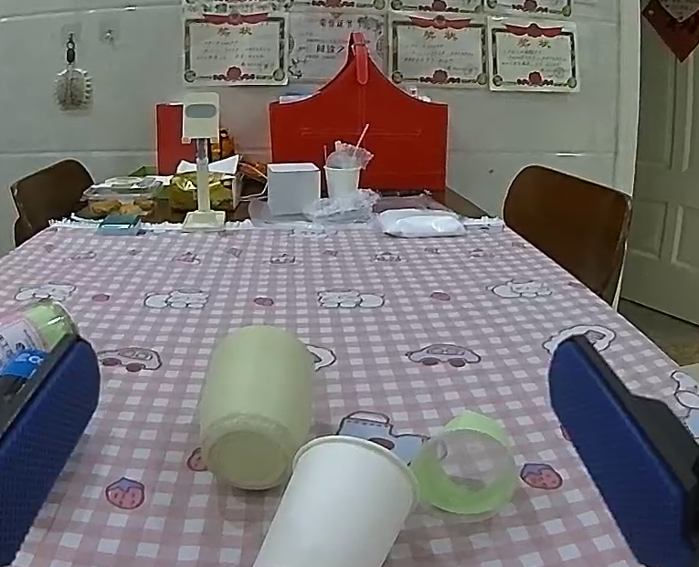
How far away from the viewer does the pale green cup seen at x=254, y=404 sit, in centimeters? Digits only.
34.1

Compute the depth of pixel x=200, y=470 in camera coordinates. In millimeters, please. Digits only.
371

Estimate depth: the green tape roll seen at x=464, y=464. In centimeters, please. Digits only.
34.0

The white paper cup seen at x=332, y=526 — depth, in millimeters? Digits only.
256

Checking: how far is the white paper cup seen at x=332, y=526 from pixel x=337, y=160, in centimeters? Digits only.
90.8

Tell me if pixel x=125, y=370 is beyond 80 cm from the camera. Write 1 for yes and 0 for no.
0

